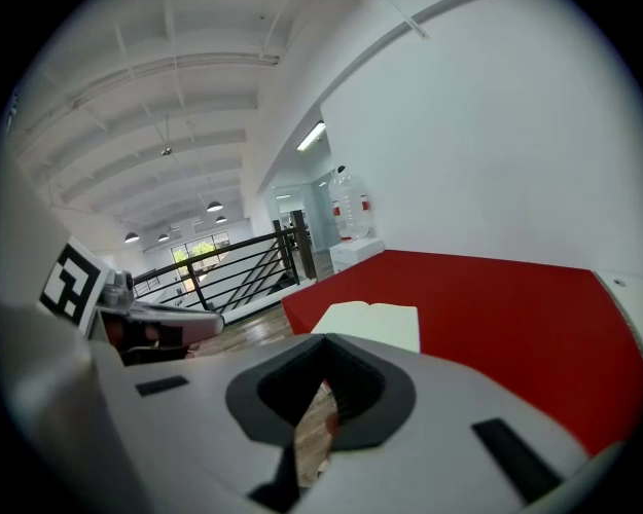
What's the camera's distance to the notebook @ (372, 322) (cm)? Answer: Approximately 41.0 cm.
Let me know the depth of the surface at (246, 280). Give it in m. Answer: About 3.169 m from the camera.
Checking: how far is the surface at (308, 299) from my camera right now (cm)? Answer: I'd say 64.6 cm.
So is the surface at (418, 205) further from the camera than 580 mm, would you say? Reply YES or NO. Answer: YES
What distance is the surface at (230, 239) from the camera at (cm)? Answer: 584.2 cm from the camera.
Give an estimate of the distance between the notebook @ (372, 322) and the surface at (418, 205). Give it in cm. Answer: Looks like 73.3 cm.
